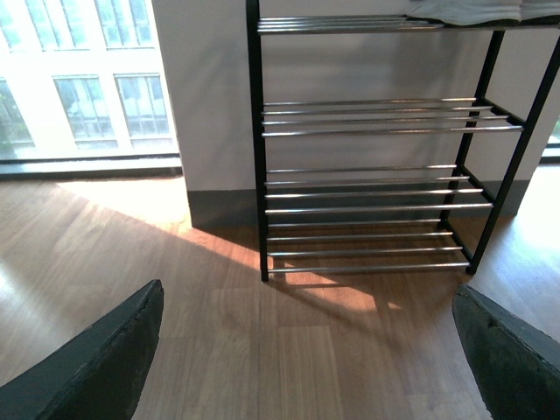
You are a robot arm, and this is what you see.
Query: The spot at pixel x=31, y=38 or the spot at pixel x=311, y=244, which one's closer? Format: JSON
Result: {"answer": "spot at pixel x=311, y=244"}
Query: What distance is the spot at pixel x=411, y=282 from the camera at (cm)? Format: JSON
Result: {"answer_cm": 80.2}
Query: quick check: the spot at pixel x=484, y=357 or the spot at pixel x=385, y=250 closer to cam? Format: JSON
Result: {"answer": "spot at pixel x=484, y=357"}
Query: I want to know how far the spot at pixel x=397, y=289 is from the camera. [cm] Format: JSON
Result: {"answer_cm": 78.4}
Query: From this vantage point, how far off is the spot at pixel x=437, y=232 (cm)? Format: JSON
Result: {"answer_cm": 93.2}
